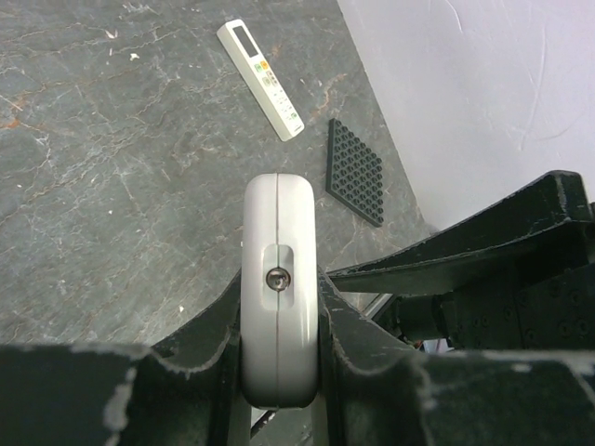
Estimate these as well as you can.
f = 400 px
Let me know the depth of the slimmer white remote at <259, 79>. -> about 18 in
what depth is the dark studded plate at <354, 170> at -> about 24 in
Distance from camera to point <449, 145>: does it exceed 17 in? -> yep
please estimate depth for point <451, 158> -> about 31 in
